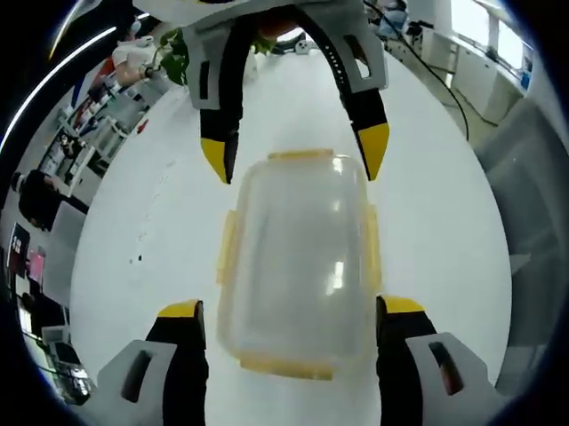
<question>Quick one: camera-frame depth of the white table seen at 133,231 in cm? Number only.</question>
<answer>28.8</answer>
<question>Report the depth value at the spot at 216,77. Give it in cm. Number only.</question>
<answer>8.9</answer>
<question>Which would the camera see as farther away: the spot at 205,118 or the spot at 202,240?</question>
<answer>spot at 202,240</answer>
